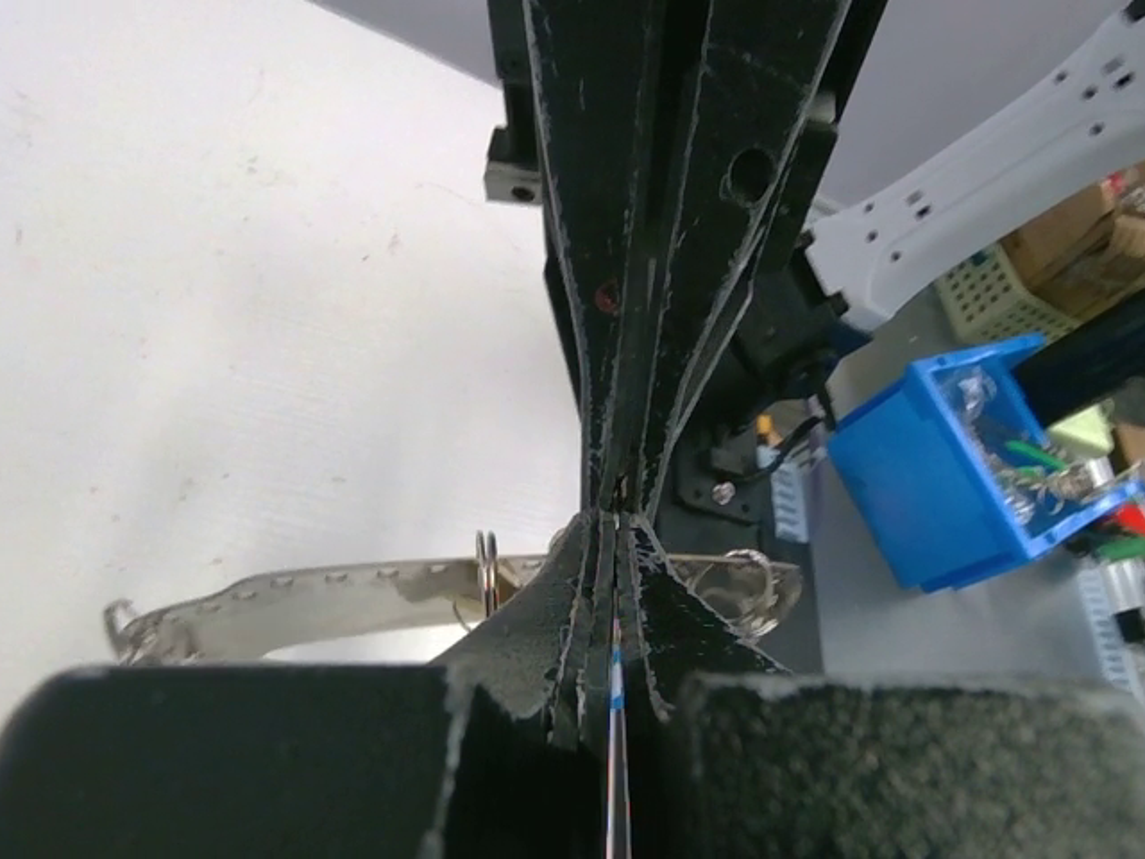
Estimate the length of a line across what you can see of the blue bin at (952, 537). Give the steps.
Physical size ≈ 15.1 cm
Edges: (910, 363), (1034, 558)
Apparent size = √((1034 - 910)² + (558 - 363)²) = 231 px
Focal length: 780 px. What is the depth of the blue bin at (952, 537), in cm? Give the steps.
Distance from the camera = focal length · physical size / apparent size = 780 · 15.1 / 231 = 51.0 cm
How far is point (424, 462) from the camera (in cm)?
44.3
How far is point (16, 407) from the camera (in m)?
0.353
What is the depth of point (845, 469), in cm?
61.0
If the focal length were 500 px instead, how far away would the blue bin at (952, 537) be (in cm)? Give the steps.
Distance from the camera = focal length · physical size / apparent size = 500 · 15.1 / 231 = 32.7 cm
